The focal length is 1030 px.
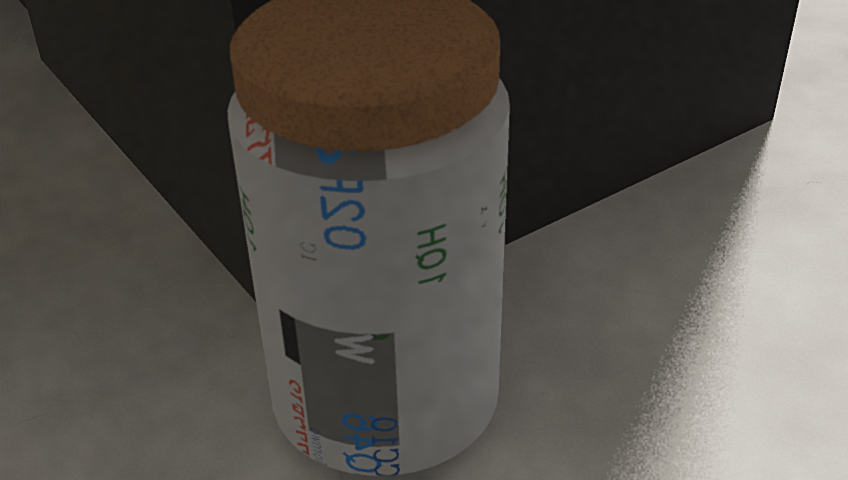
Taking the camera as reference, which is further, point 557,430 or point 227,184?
point 227,184

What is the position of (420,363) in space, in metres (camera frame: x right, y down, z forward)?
(-0.001, 0.033, 0.277)

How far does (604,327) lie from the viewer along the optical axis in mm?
360

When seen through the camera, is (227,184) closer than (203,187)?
Yes

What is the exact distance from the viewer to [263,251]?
0.880 feet

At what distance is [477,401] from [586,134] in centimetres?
13.4

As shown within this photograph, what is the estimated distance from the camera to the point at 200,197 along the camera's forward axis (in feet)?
1.24

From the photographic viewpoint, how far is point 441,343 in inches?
10.89

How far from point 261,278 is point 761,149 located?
10.26 inches

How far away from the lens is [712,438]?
0.32 meters

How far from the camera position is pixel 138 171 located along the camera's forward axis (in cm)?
44.3

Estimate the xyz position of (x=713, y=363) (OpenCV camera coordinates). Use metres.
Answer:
(0.097, 0.041, 0.345)

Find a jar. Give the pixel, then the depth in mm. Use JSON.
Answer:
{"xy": [374, 222], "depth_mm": 246}

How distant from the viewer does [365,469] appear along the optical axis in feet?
0.99

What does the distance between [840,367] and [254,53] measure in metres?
0.22

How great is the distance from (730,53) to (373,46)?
22.4cm

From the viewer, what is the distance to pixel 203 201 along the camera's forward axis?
37.7 centimetres

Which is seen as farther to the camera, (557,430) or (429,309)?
(557,430)
